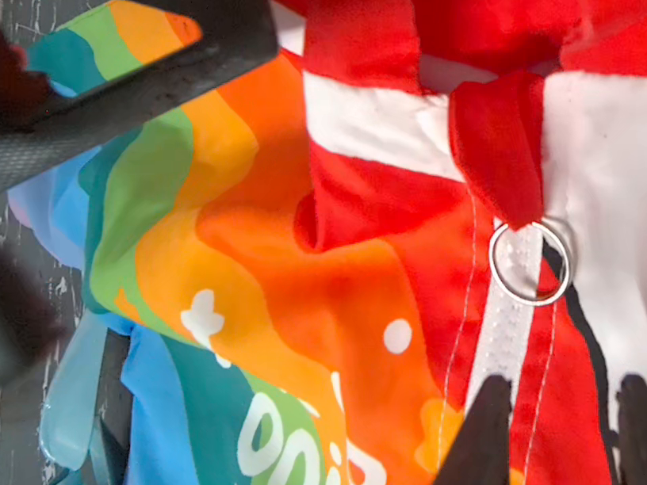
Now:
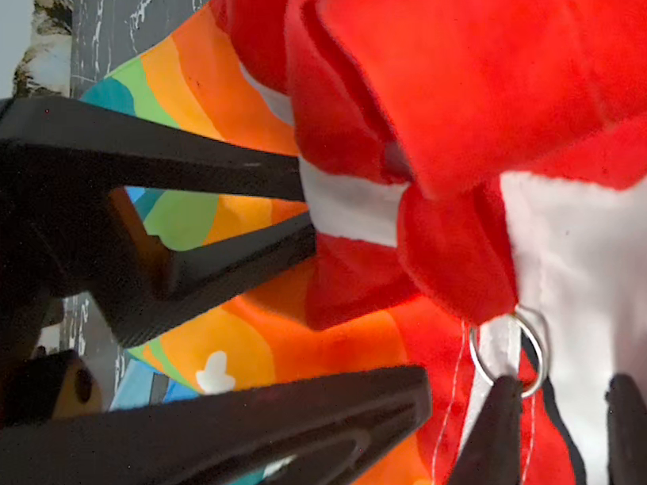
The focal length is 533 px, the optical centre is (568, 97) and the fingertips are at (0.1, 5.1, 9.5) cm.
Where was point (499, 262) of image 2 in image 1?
[533, 166]
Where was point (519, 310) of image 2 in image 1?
[545, 219]
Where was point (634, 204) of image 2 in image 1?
out of view
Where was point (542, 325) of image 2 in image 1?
[569, 233]
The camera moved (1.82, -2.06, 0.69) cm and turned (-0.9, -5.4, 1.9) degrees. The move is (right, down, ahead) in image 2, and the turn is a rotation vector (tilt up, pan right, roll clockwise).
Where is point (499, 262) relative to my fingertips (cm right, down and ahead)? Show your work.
Match in image 1: (533, 166)
Lens distortion: small
With the camera's turn undone = (533, 166) rotated by (0.9, 5.4, -1.9) degrees = (585, 158)
Shift in y = 158 - 262 = -104 px
Pixels from centre = 158 - 97 = 61 px
Depth = (focal length * move down - pixels from centre * move ahead) / shift = (533 * (-2.06) - 61 * 0.69) / (-104) = (-1097.98 - 42.09) / (-104) = -1140.07 / (-104) = 11.0 cm
Right of the camera: about -1.4 cm
Down from the camera: about 3.2 cm
From the fingertips = (right, down, depth) - fingertips = (-1.4, 3.2, 11.0) - (0.1, 5.1, 9.5) = (-1.5, -1.9, 1.5) cm
Between the fingers? no
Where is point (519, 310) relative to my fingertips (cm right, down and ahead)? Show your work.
Match in image 1: (545, 219)
Lens distortion: small
With the camera's turn undone = (545, 219) rotated by (0.9, 5.4, -1.9) degrees = (599, 210)
Shift in y = 210 - 310 = -100 px
Pixels from centre = 210 - 97 = 113 px
Depth = (focal length * move down - pixels from centre * move ahead) / shift = (533 * (-2.06) - 113 * 0.69) / (-100) = (-1097.98 - 77.97) / (-100) = -1175.95 / (-100) = 11.8 cm
Right of the camera: about -1.1 cm
Down from the camera: about 4.4 cm
From the fingertips = (right, down, depth) - fingertips = (-1.1, 4.4, 11.8) - (0.1, 5.1, 9.5) = (-1.2, -0.7, 2.3) cm
Between the fingers? no
